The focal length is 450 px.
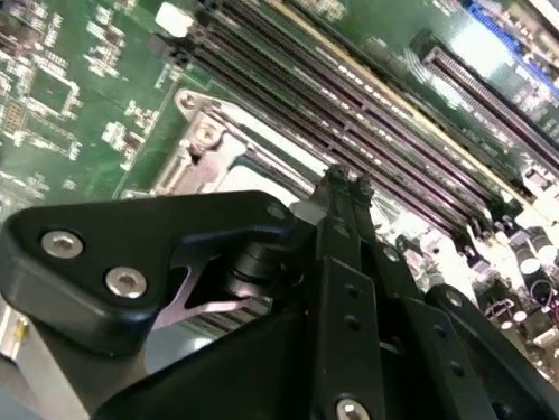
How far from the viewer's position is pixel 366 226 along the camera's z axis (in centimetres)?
13.1

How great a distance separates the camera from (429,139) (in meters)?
0.169

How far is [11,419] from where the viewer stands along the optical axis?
30.0 cm

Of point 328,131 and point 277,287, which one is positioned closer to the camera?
point 277,287

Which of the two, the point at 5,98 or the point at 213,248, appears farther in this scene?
the point at 5,98

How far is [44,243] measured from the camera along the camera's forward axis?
0.074 metres

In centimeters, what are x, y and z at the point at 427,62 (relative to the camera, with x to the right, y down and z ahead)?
(4.9, -4.9, 14.5)

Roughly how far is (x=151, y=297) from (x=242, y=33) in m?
0.110

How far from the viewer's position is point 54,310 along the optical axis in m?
0.071

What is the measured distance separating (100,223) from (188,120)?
0.099 metres

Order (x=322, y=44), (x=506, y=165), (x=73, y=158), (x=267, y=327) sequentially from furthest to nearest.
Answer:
(x=73, y=158)
(x=506, y=165)
(x=322, y=44)
(x=267, y=327)

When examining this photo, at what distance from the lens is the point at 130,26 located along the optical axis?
0.525ft

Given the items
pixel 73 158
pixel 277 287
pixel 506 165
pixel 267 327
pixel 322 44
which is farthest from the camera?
pixel 73 158

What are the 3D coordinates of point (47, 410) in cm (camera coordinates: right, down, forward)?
(-3.7, 3.2, 7.2)

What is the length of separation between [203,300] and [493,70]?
0.126 metres

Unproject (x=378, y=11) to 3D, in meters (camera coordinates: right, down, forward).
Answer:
(0.033, -0.066, 0.147)

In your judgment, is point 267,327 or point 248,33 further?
point 248,33

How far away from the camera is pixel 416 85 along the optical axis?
0.159m

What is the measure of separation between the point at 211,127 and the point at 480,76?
99 millimetres

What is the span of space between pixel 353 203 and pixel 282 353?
0.244ft

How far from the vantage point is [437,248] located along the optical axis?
0.200 meters

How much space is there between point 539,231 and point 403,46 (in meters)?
0.103

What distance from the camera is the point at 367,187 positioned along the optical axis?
152mm
